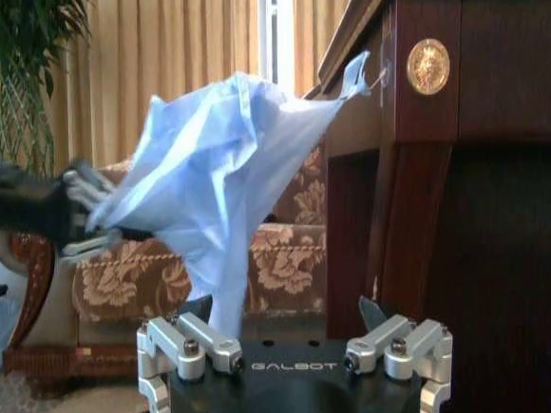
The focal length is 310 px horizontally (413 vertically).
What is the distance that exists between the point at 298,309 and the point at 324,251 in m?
0.169

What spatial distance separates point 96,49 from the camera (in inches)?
96.63

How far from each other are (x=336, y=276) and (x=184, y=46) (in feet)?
7.321

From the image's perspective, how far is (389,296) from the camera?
0.380m

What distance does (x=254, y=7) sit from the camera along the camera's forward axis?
241.8cm

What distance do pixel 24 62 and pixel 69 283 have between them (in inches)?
52.27

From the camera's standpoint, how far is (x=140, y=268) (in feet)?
3.433

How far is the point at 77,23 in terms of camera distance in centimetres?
210.7

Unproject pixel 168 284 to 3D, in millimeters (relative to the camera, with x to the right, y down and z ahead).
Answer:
(-363, 199, 1042)

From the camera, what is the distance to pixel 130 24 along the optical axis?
96.49 inches

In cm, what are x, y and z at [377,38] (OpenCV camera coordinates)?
(13.0, -16.1, 39.6)

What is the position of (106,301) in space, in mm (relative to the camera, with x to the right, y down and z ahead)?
(-573, 242, 1034)

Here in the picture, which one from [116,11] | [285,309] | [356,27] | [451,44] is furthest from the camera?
[116,11]

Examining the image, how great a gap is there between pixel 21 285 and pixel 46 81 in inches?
41.23

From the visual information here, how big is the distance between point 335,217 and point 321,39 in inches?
80.56

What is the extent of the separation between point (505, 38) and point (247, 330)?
0.961 meters

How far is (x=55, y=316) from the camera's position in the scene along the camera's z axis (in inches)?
43.78

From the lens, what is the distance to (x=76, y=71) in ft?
8.121

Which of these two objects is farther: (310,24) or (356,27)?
(310,24)

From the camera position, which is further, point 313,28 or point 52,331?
point 313,28

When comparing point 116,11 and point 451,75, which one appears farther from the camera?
point 116,11

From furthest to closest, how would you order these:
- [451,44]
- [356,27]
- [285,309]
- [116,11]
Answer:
1. [116,11]
2. [285,309]
3. [356,27]
4. [451,44]

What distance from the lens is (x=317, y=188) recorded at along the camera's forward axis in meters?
1.648
